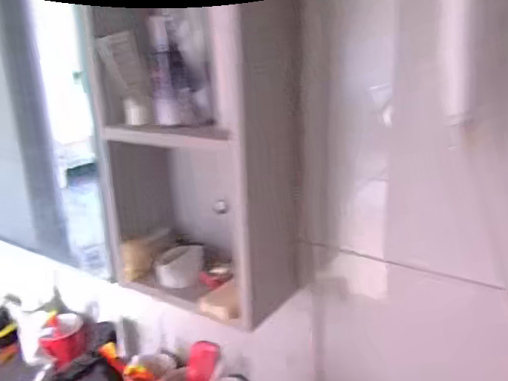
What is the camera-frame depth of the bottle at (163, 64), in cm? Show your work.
Opposite edges: (152, 14), (169, 125)
Actual size across the line of sight ≈ 13.4 cm
Size in pixels = √((169 - 152)² + (125 - 14)²) = 112 px
Focal length ≈ 530 px
Depth = focal length · actual size / size in pixels = 530 · 13.4 / 112 = 63.4 cm
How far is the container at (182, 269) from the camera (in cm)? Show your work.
Opposite edges: (153, 265), (203, 265)
Actual size across the line of sight ≈ 6.8 cm
Size in pixels = 203 - 153 = 50 px
Depth = focal length · actual size / size in pixels = 530 · 6.8 / 50 = 72.1 cm
